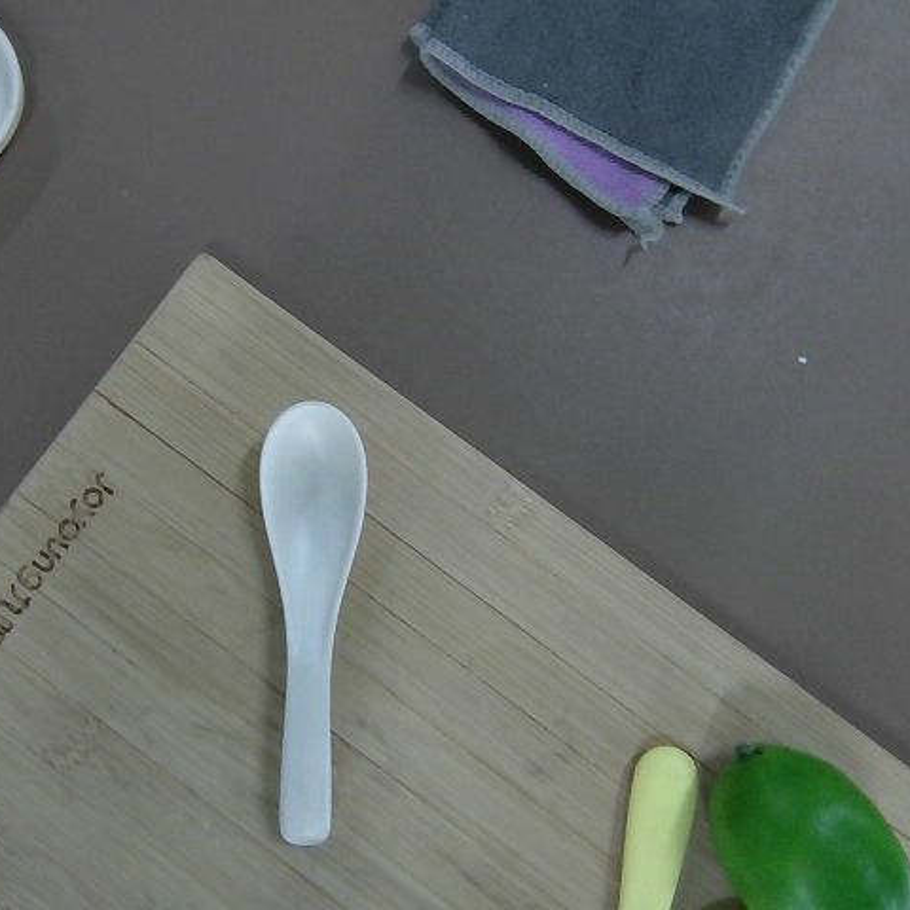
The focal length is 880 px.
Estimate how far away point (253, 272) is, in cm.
32.9
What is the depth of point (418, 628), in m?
0.305
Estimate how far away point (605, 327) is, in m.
0.330
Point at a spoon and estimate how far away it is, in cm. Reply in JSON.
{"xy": [315, 463], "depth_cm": 29.2}
